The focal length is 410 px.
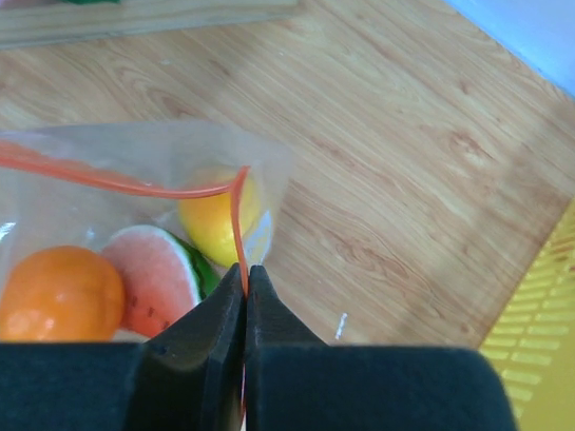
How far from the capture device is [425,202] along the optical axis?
0.45m

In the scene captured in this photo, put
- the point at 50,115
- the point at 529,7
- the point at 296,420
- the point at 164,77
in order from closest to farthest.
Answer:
the point at 296,420, the point at 50,115, the point at 164,77, the point at 529,7

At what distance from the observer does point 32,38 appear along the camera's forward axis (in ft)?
1.25

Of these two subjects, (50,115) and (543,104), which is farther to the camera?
(543,104)

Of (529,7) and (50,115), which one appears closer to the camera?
(50,115)

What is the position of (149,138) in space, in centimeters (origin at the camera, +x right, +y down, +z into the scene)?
(-13.5, -7.5, 39.5)

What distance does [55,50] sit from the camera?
1.289ft

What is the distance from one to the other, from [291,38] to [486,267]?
12.98 inches

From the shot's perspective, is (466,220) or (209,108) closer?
(209,108)

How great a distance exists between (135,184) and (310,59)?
0.23 meters

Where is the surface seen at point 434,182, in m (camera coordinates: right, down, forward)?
(0.161, -0.036, 0.460)

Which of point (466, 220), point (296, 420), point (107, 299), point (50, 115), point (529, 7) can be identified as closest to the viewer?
point (296, 420)

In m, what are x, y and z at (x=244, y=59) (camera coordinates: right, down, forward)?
(-0.047, -0.167, 0.439)

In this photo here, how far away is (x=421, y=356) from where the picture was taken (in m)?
0.03

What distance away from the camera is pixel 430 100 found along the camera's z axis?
1.585ft

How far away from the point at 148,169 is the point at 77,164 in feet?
0.21

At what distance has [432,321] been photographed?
42.4cm

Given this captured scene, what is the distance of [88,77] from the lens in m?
0.40

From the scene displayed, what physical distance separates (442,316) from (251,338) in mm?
392

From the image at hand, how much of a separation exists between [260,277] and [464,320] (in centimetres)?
37.1

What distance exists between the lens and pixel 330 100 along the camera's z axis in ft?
1.48

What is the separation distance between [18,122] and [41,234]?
113mm

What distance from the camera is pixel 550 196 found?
1.615 feet
